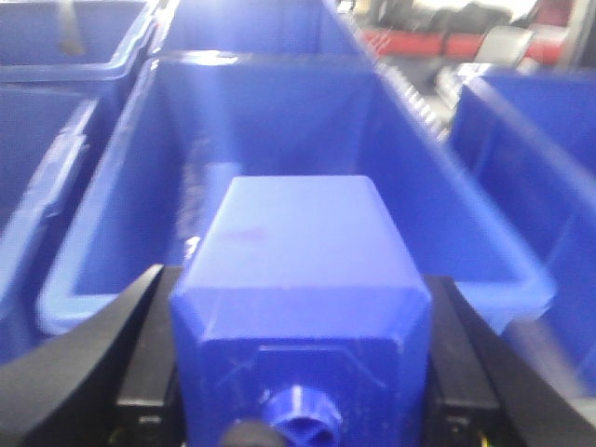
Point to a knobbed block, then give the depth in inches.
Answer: 298,252, 3.5 inches
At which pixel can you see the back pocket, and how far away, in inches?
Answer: no back pocket visible
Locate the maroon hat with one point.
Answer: no maroon hat in view
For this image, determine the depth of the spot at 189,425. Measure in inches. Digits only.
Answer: 3.2
